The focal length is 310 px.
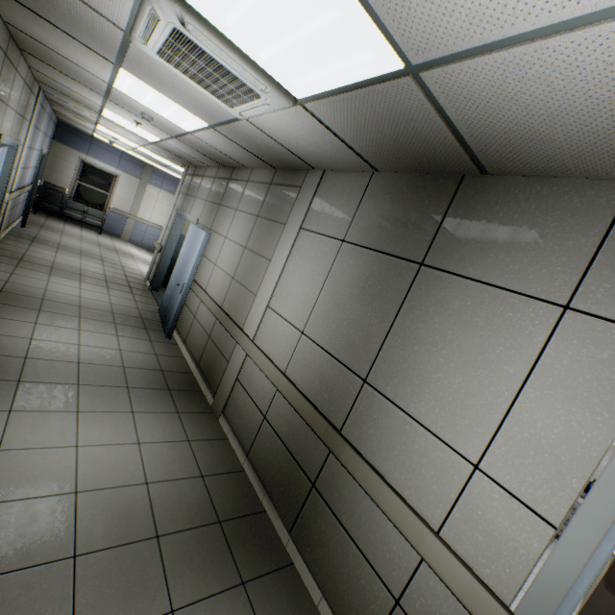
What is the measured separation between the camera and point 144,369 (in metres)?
4.31

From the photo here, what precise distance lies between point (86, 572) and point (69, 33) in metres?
4.27

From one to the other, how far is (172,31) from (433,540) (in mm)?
3429

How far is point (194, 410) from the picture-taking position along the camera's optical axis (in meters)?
3.89

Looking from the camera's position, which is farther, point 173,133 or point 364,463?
point 173,133

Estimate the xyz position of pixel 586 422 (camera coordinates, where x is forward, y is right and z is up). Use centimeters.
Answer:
(146, 133, -55)

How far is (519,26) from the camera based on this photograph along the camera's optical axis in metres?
1.04

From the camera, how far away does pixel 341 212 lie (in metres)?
3.12

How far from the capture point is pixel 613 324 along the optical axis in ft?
4.83

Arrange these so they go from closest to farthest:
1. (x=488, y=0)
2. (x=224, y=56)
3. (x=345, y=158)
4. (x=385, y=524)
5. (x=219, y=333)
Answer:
(x=488, y=0) → (x=224, y=56) → (x=385, y=524) → (x=345, y=158) → (x=219, y=333)

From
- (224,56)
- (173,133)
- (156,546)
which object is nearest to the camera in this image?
(224,56)

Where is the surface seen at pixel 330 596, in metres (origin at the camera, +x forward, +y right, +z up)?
(2.23, 0.16, -2.10)

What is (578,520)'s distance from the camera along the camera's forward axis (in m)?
1.38

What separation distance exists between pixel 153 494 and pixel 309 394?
5.06 ft

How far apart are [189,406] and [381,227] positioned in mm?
3166

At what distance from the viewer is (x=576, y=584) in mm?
1361

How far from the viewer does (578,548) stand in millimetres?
1367

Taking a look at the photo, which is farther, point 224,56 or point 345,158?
point 345,158

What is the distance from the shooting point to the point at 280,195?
4.11 meters

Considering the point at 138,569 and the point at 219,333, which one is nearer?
the point at 138,569

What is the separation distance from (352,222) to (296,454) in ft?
7.32

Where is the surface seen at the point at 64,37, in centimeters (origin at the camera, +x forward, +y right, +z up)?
(294, -232, 257)

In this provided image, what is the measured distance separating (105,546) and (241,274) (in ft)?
10.4
